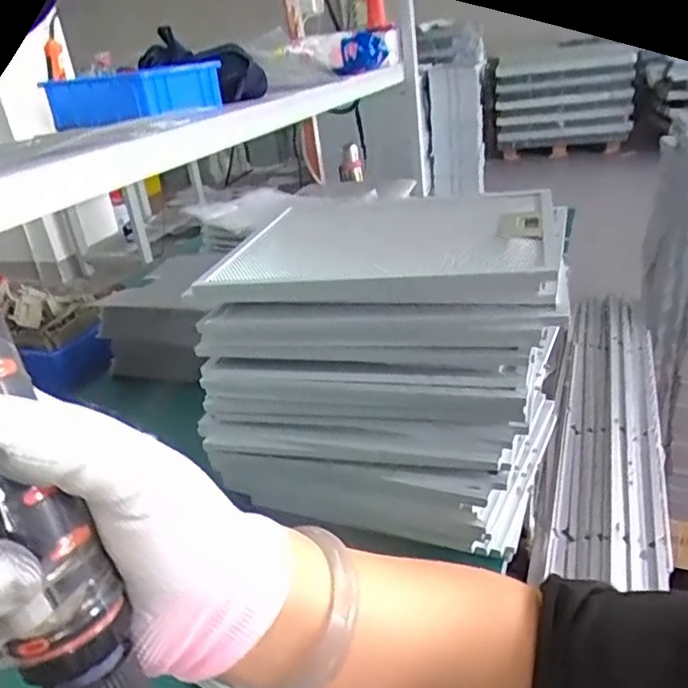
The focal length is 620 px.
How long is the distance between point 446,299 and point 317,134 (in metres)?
1.52

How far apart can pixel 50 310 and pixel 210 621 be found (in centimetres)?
117.6

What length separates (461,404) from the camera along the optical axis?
22.71 inches

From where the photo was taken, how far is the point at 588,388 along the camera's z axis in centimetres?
122.3

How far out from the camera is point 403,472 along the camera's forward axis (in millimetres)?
632

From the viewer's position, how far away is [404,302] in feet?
1.86

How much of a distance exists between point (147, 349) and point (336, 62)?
2.765ft

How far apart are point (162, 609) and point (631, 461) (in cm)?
99.5

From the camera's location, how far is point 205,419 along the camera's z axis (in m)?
0.70

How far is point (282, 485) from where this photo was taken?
729 millimetres

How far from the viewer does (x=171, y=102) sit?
90.9 cm

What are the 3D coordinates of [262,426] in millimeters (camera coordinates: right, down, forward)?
(-88, 90, 675)

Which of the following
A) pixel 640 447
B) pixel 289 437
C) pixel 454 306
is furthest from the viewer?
pixel 640 447

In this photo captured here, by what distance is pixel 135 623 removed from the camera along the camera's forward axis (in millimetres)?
208

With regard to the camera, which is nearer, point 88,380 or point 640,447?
point 640,447

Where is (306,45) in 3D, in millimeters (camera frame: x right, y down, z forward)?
(-90, -709, 1482)

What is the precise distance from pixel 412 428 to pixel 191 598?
1.393 ft

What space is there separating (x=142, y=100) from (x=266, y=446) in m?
0.53

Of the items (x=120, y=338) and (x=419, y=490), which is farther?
(x=120, y=338)

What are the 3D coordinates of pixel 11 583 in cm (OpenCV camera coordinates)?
(-8.6, 6.2, 16.2)

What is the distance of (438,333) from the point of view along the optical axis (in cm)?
56.6

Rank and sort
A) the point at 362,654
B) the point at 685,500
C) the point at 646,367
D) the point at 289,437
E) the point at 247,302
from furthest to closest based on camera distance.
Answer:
1. the point at 685,500
2. the point at 646,367
3. the point at 289,437
4. the point at 247,302
5. the point at 362,654

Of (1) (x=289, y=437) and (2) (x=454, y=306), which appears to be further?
(1) (x=289, y=437)
